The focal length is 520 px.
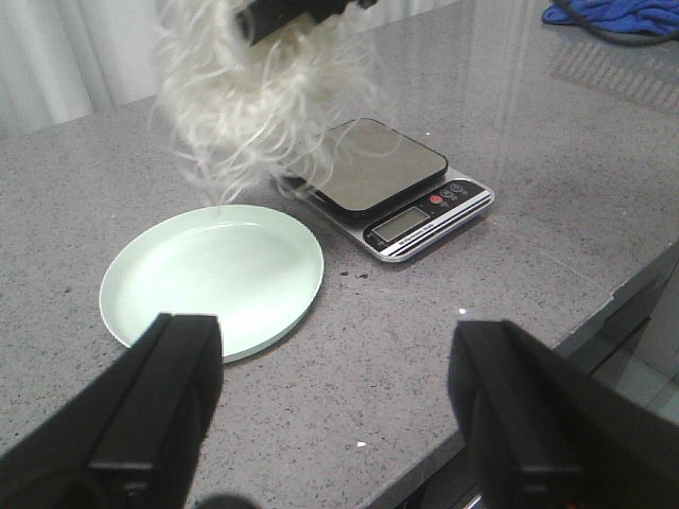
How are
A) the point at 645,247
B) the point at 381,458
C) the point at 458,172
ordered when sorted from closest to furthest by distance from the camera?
the point at 381,458 → the point at 645,247 → the point at 458,172

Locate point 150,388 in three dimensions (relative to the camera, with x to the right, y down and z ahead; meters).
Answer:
(-0.031, 0.026, 0.086)

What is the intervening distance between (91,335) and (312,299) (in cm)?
17.7

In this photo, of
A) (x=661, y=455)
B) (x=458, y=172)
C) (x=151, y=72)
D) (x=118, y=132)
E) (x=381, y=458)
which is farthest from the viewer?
(x=151, y=72)

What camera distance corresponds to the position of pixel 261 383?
0.374 meters

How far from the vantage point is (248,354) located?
0.378 metres

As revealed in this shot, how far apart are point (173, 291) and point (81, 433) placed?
15.04 inches

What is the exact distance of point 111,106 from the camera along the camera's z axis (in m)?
0.765

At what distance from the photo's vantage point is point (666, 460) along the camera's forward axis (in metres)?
0.066

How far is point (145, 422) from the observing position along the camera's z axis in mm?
79

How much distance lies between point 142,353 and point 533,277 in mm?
403

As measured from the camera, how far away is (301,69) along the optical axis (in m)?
0.324

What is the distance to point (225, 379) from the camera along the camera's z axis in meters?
0.378

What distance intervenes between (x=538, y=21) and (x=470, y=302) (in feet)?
2.361

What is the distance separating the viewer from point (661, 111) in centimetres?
66.1

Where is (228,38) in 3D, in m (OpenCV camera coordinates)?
(-0.065, -0.112, 0.304)

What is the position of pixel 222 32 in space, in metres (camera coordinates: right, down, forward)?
(-0.068, -0.115, 0.303)

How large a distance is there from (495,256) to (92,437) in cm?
43.0

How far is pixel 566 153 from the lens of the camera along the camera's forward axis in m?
0.596

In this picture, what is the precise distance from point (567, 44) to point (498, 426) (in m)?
0.910

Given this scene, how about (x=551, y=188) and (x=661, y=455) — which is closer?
(x=661, y=455)

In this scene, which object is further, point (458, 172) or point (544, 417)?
point (458, 172)

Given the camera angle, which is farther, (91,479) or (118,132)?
(118,132)
